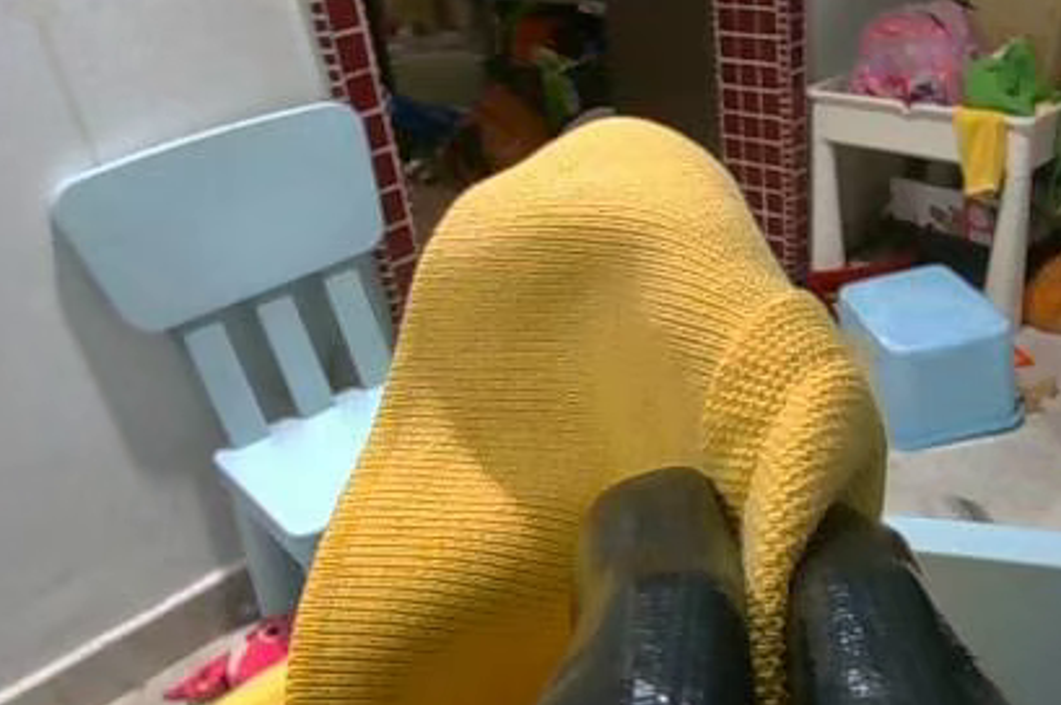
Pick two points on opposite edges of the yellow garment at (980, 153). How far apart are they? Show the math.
Real size ≈ 12.8 cm
Opposite edges: (980, 110), (980, 195)
Size in the image = 195 − 110 = 85 px
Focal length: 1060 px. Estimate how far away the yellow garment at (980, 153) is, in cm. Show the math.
Distance from the camera = focal length × real size / size in the image = 1060 × 12.8 / 85 = 159.6 cm
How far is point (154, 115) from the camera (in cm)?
108.6
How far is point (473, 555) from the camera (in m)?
0.110
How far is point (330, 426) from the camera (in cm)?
120.5
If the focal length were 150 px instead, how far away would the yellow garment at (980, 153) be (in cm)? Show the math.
Distance from the camera = focal length × real size / size in the image = 150 × 12.8 / 85 = 22.6 cm
